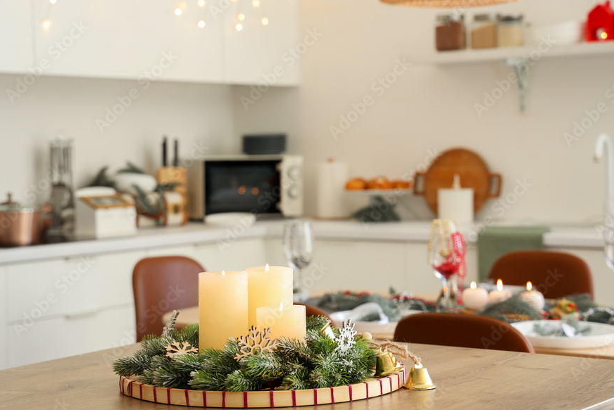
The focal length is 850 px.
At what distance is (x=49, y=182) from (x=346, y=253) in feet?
4.43

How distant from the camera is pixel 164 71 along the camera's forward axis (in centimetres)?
378

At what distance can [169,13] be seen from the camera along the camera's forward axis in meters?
3.78

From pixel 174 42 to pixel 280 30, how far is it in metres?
0.74

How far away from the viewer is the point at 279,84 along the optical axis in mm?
4421

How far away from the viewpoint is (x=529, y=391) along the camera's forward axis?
104 centimetres

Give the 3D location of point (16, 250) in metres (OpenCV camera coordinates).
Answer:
(-1.02, 0.16, 2.99)

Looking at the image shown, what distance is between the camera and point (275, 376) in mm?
1028

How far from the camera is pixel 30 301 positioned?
9.96ft

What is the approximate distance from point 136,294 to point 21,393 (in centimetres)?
157

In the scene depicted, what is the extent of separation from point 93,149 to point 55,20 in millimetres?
774

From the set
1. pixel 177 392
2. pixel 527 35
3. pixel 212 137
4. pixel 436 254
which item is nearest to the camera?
pixel 177 392

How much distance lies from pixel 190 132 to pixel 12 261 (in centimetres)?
162

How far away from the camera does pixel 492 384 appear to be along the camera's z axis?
1075 millimetres

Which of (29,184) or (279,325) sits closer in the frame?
(279,325)

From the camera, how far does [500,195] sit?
3.89m

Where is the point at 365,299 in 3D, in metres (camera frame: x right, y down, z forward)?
(0.15, 0.24, 2.19)

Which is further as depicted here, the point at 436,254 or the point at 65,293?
the point at 65,293

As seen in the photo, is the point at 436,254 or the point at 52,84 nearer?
the point at 436,254

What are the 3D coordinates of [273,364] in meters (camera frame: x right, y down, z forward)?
(-0.04, 0.19, 1.02)

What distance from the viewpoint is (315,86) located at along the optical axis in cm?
446

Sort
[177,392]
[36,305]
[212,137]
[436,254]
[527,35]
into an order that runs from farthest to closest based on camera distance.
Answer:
[212,137], [527,35], [36,305], [436,254], [177,392]

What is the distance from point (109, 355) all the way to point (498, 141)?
9.28 feet
